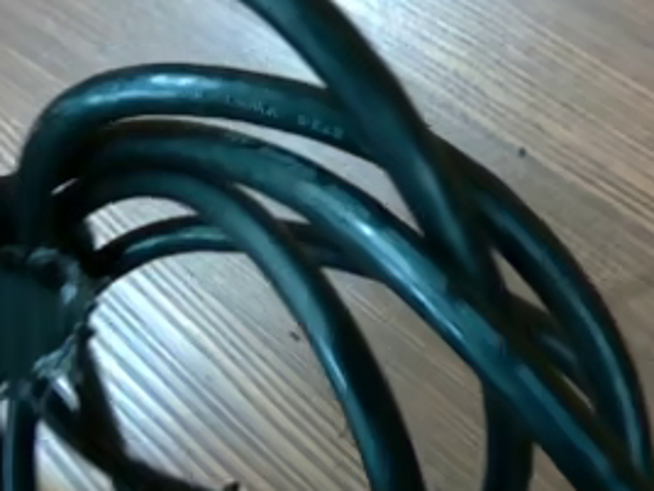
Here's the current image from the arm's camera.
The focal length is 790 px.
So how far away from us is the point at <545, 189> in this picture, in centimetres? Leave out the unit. 28.3
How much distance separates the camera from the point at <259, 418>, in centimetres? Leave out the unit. 32.5
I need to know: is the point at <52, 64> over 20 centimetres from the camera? yes
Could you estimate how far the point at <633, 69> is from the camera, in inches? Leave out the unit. 10.7
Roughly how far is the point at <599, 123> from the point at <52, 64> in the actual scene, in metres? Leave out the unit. 0.246
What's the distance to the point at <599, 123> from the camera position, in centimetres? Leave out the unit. 27.6
